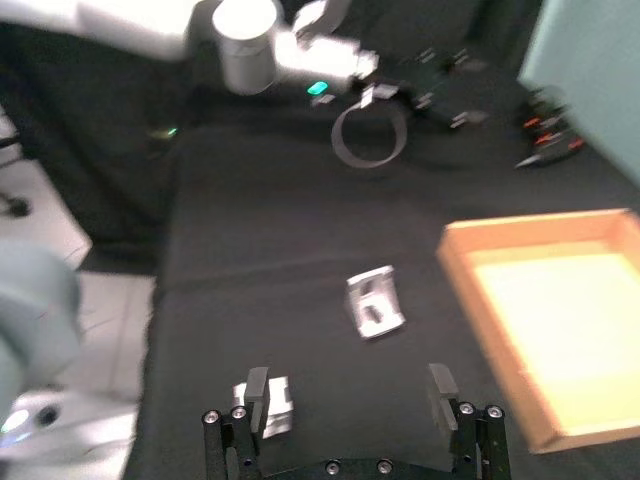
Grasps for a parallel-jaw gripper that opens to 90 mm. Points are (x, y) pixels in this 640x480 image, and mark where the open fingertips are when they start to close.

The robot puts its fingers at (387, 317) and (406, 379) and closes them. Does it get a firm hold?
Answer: No

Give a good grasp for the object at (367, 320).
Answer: [[344, 313], [391, 291]]

